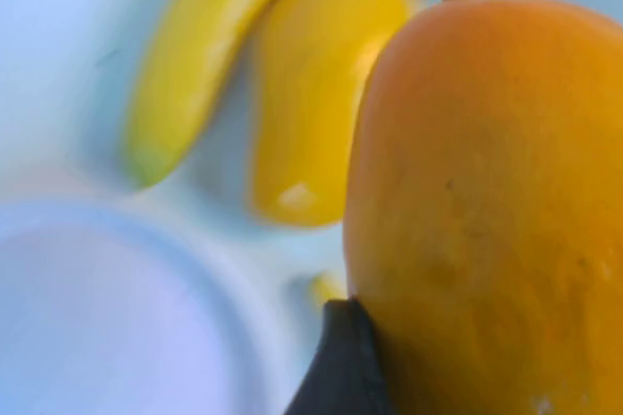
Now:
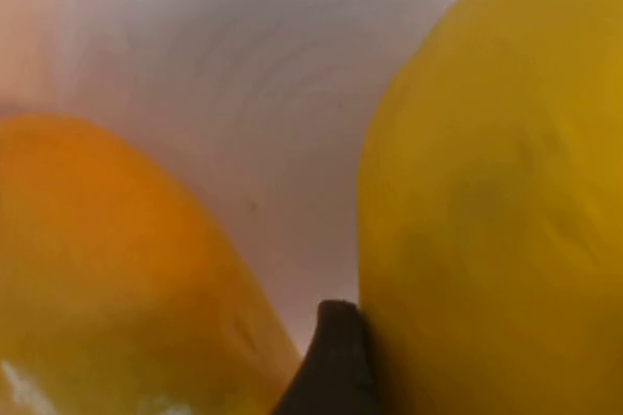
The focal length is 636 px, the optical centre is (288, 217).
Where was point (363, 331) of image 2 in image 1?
on the gripper
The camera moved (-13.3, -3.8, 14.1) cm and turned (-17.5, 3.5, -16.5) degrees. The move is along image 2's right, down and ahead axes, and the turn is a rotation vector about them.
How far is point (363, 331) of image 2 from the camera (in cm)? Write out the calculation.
In image 1: it moves with the camera, so can't triangulate
Depth by eye ~ 9.9 cm
